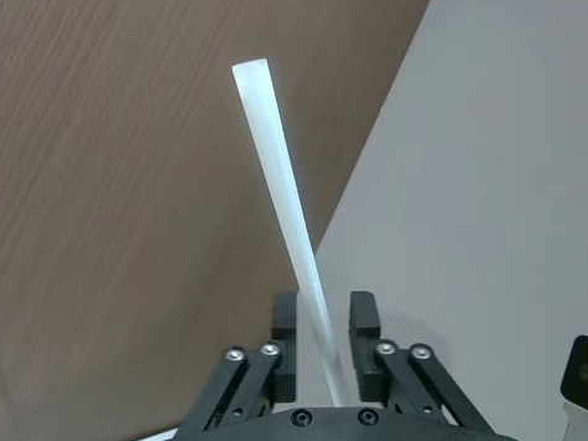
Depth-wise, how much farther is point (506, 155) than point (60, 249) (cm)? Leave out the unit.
33

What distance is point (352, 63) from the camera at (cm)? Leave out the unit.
68

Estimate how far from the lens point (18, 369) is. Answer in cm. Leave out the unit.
41

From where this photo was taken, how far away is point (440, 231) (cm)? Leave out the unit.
75

